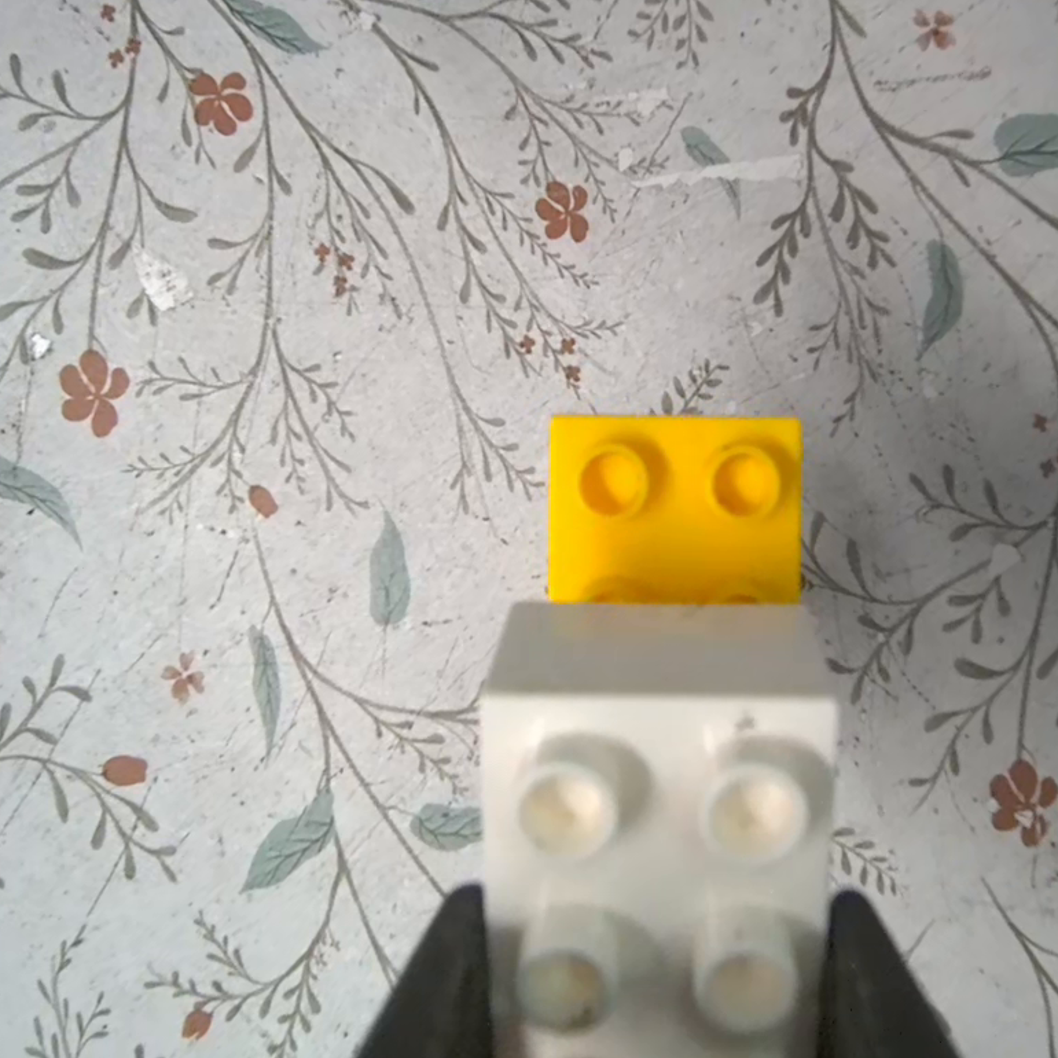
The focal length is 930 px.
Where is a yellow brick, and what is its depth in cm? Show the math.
Pixel: (672, 496)
Edges: (549, 509), (799, 511)
Span in the image = √((799 - 549)² + (511 - 509)²) = 250 px
True span ≈ 3.1 cm
Depth = focal length · true span / span in the image = 930 · 3.1 / 250 = 11.5 cm
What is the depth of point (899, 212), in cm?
23.2
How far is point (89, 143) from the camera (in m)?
0.228
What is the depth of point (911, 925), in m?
0.234
